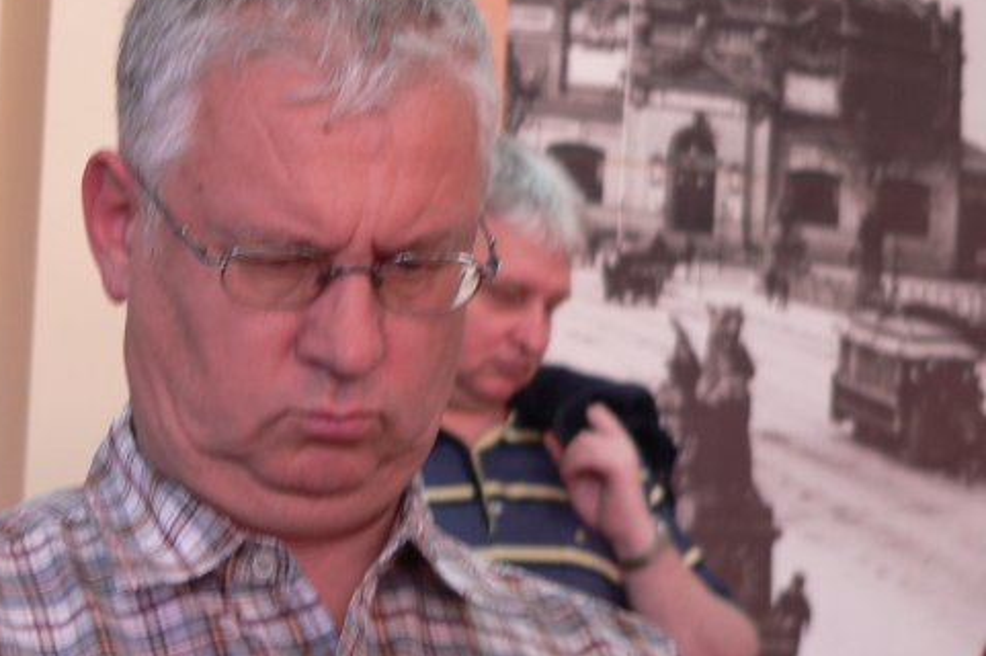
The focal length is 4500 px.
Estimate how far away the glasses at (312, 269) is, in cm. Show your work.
Edge pixels: (165, 220), (501, 265)
Real size ≈ 15.7 cm
Size in pixels = sqrt((501 - 165)^2 + (265 - 220)^2) = 339 px
Distance = focal length * real size / size in pixels = 4500 * 15.7 / 339 = 208.4 cm
